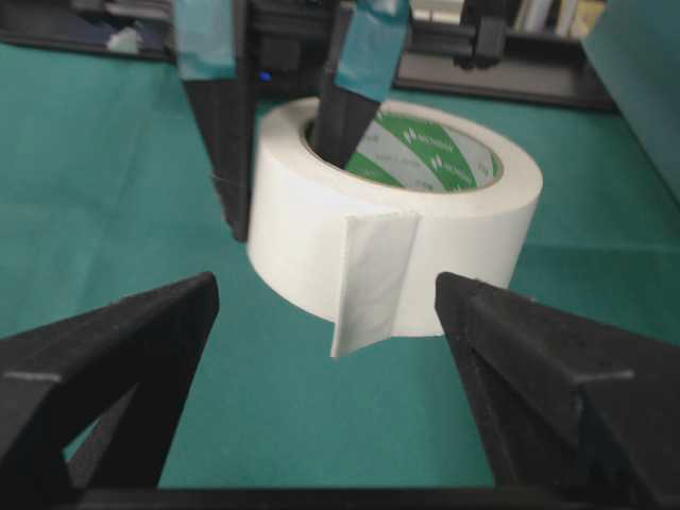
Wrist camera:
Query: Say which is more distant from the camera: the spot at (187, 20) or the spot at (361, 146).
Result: I think the spot at (361, 146).
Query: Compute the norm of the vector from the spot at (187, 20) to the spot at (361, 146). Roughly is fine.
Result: roughly 105 millimeters
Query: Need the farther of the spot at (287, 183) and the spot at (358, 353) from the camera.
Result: Looks like the spot at (358, 353).
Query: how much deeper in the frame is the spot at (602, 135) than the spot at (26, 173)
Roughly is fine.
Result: About 186 millimeters further away.
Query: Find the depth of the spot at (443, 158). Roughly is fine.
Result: That's 288 millimeters.
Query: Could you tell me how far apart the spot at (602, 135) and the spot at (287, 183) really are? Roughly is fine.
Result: ~542 millimeters
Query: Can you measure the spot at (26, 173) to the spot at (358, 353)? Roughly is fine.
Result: Estimated: 273 millimeters.
